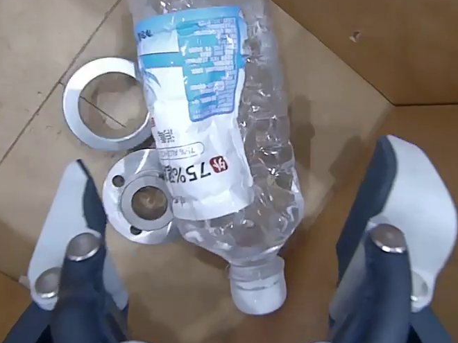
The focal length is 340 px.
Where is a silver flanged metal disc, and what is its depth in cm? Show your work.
Position in the image: (135, 197)
Opposite edges: (125, 156), (147, 244)
Span in pixels = √((147 − 125)² + (244 − 156)²) = 91 px
Actual span ≈ 5.1 cm
Distance from the camera = focal length × actual span ÷ span in pixels = 340 × 5.1 ÷ 91 = 19.1 cm
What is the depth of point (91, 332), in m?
0.069
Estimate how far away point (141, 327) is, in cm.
21.0
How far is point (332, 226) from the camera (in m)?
0.200
